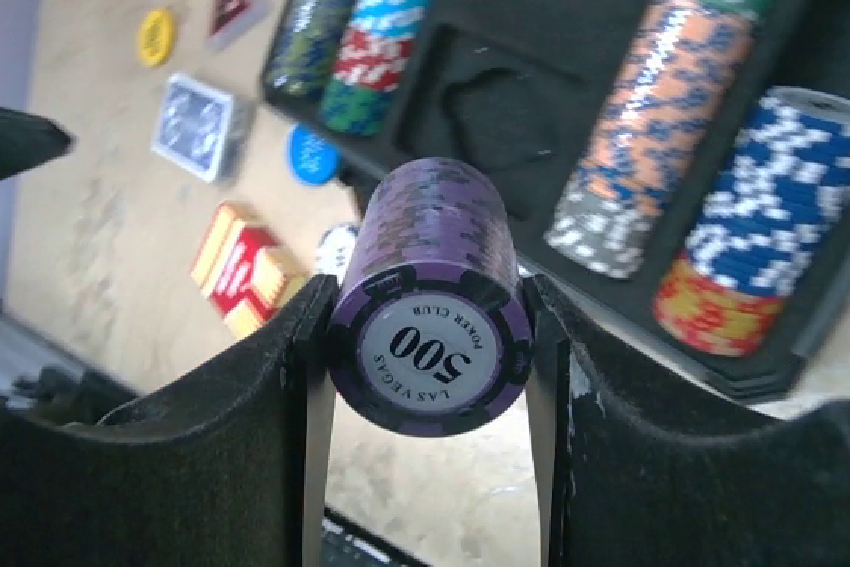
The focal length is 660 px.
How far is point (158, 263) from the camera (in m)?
0.562
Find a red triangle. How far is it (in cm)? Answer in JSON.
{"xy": [233, 6], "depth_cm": 50.1}
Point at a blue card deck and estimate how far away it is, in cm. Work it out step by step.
Pixel: (194, 124)
Endpoints: (187, 171), (214, 86)
Apparent span = √((214 − 187)² + (171 − 86)²) = 89 px
True span ≈ 6.9 cm
Depth = focal length × true span / apparent span = 660 × 6.9 / 89 = 51.2 cm
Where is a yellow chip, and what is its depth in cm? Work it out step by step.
Pixel: (158, 34)
Endpoints: (157, 8), (157, 65)
Apparent span = 65 − 8 = 57 px
True span ≈ 5.2 cm
Depth = focal length × true span / apparent span = 660 × 5.2 / 57 = 60.2 cm
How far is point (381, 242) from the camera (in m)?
0.132
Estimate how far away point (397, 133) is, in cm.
34.1
